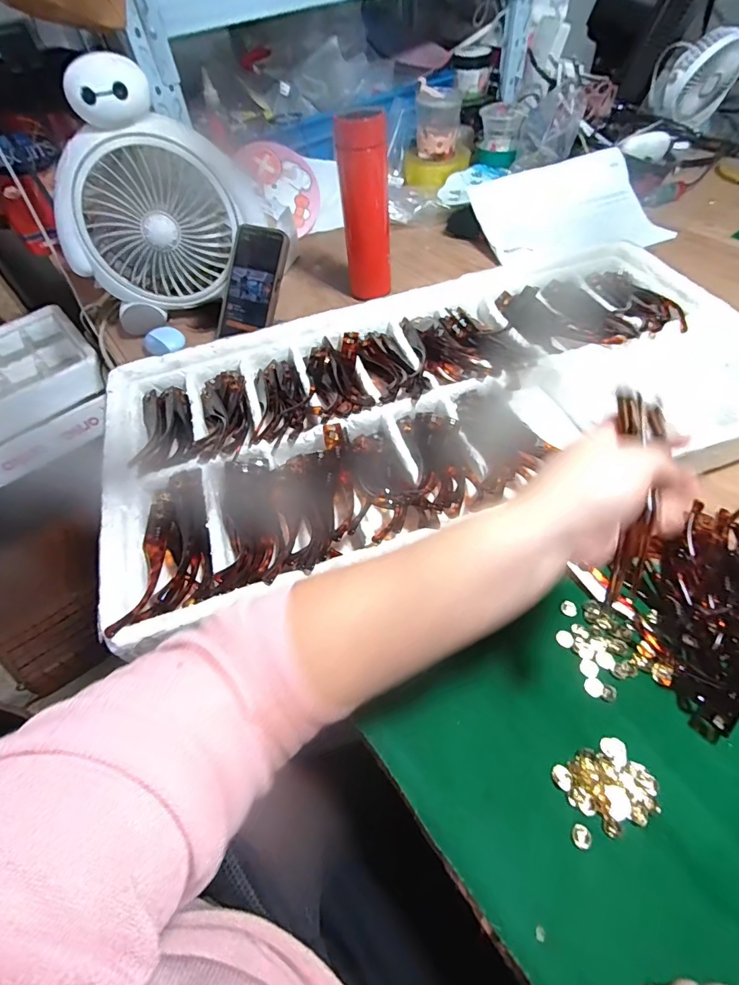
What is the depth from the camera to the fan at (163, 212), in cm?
57.8
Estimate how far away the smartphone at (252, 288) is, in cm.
59.1
